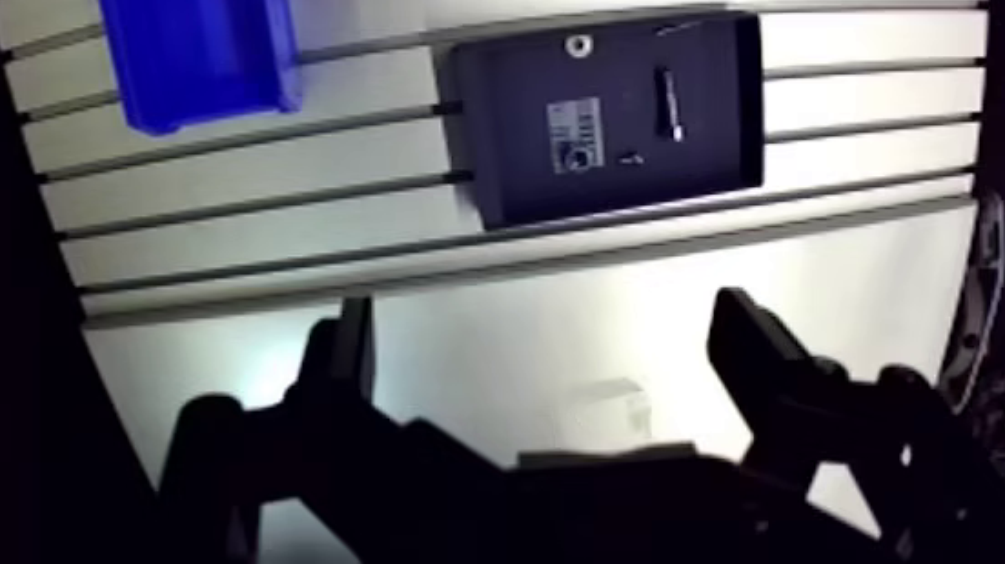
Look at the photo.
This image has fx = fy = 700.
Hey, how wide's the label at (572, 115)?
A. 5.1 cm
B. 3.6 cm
B
